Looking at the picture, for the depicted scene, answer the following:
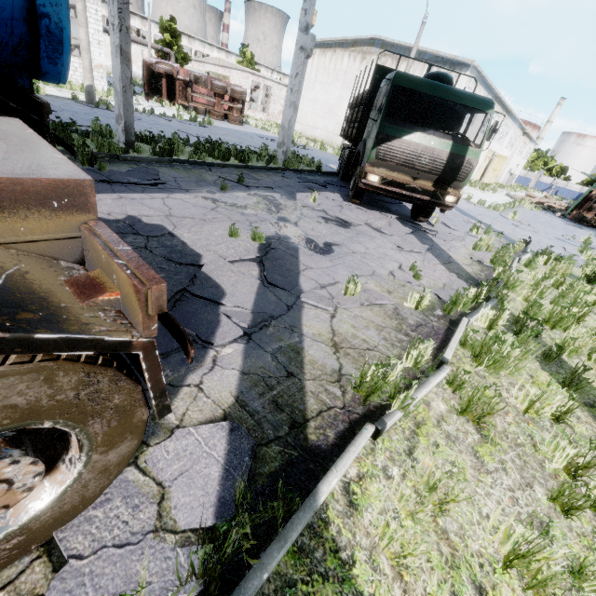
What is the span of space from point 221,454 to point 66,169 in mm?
1920

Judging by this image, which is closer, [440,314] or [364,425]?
[364,425]

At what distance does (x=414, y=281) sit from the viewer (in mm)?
5676

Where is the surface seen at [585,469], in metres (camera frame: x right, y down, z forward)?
(2.49, 1.49, 2.59)

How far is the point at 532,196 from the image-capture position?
29750 mm

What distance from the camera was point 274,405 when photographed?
2.61m

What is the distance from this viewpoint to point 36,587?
1.42 meters

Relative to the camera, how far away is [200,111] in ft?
85.8

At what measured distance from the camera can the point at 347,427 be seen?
102 inches

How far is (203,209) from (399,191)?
543 cm

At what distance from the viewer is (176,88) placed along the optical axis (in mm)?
25016

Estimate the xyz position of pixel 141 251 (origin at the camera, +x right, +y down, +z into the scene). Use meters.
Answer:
(-2.24, -0.66, 4.25)

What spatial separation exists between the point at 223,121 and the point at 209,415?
2972cm

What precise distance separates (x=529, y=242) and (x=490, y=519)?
39.2 feet

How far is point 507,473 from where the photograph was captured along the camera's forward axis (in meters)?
2.59

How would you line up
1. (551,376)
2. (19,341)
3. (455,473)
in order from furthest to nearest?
(551,376) > (455,473) > (19,341)

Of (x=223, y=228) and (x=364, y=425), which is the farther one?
(x=223, y=228)

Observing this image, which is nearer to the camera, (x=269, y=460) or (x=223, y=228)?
(x=269, y=460)

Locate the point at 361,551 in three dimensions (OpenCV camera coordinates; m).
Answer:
(0.40, 1.58, 1.85)

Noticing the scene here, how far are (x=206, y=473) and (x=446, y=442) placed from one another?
82.6 inches

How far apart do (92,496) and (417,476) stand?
2.17 metres

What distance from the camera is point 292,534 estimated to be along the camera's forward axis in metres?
1.72

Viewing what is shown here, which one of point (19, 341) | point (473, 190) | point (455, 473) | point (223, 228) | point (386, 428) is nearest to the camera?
point (19, 341)
